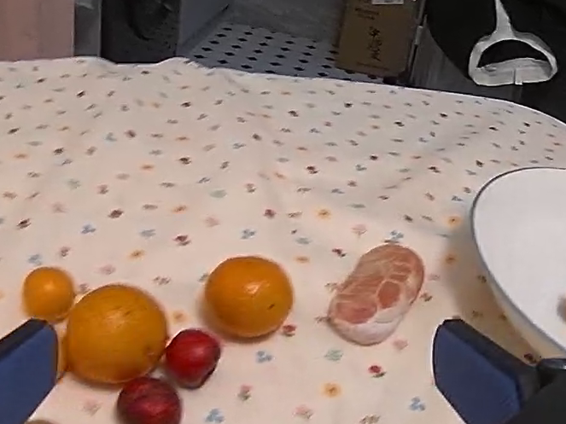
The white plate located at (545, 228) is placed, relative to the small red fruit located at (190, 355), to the right in this shot.
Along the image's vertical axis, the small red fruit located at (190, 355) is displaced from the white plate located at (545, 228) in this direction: down.
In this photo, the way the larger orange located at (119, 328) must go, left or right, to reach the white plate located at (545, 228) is right.
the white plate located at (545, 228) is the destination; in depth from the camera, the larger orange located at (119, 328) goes farther
